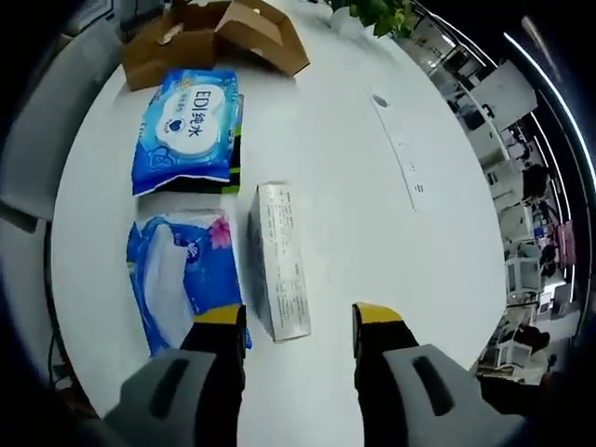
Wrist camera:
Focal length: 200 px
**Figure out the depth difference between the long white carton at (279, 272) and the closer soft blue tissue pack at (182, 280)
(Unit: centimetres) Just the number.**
2.4

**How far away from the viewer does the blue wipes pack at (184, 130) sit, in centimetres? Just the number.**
16.0

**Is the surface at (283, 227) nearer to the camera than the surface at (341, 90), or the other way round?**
surface at (283, 227)

